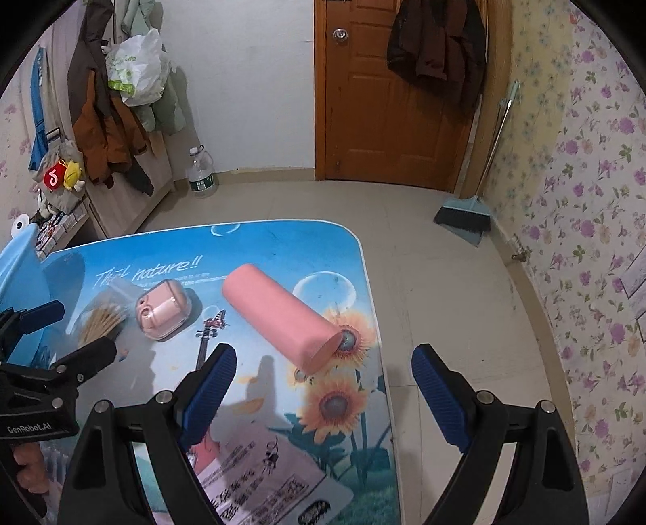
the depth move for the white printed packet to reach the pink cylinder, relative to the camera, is farther
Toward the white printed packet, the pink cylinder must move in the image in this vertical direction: down.
